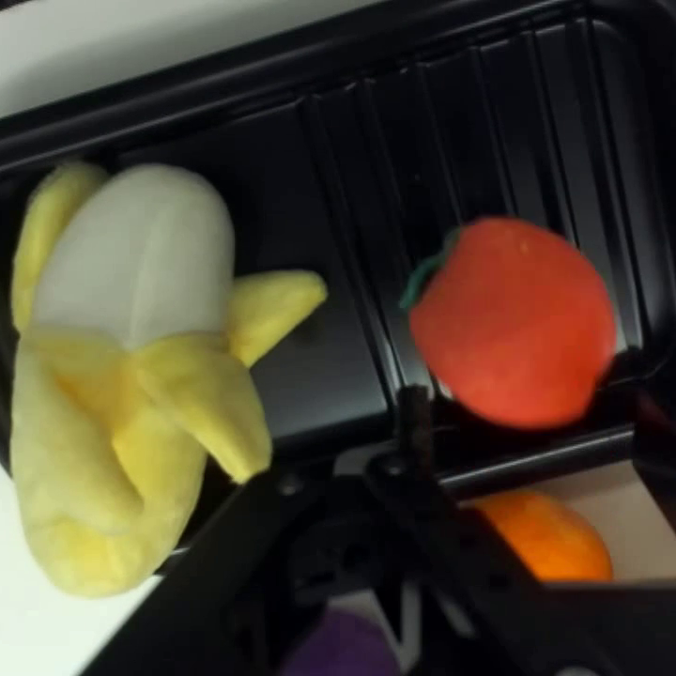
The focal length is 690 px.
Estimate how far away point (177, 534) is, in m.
0.213
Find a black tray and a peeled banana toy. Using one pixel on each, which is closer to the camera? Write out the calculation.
Black tray: pixel (419, 115), depth: about 21.8 cm
Peeled banana toy: pixel (147, 331), depth: about 19.2 cm
Comparison: 19.2 < 21.8
Answer: peeled banana toy
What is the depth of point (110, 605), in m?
0.274
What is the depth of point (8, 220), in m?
0.213
